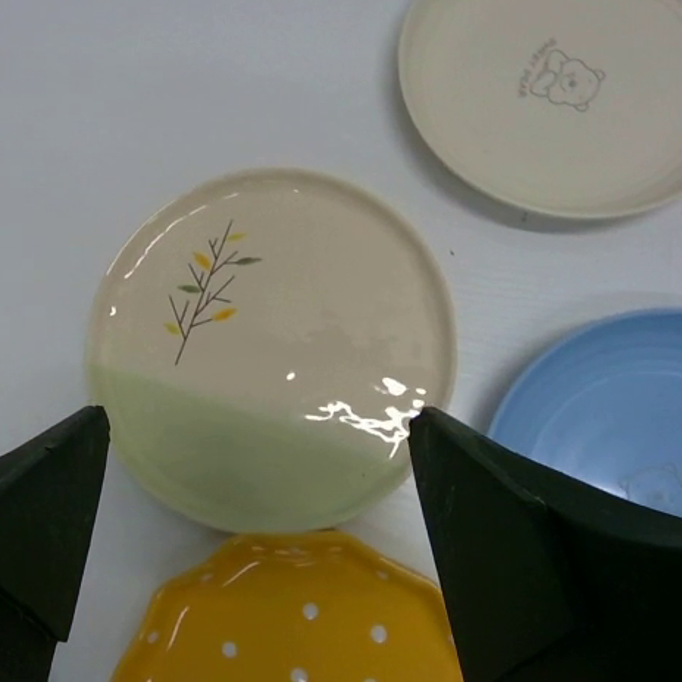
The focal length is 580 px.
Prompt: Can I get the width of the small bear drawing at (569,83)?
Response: 3.4 centimetres

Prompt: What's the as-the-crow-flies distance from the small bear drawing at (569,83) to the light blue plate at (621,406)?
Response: 19.4 centimetres

